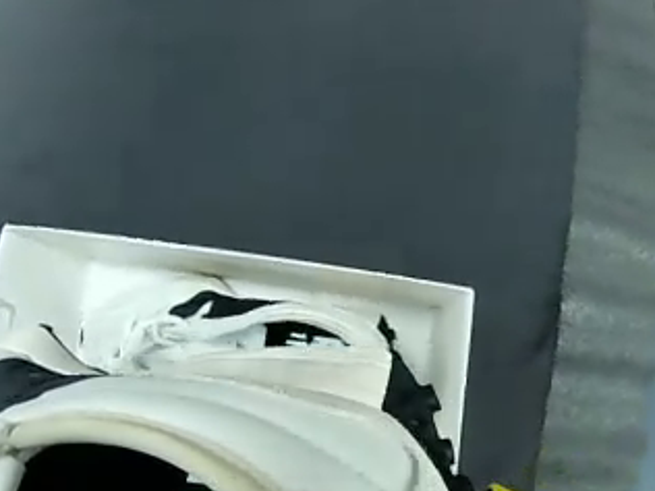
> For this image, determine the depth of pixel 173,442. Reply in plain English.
Around 2.8 inches.
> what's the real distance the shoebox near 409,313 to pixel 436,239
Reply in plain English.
I get 2.9 inches.
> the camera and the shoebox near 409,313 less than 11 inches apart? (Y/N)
N
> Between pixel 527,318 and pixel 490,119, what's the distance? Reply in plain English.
approx 8.1 inches
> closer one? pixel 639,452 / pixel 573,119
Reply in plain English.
That's pixel 639,452.
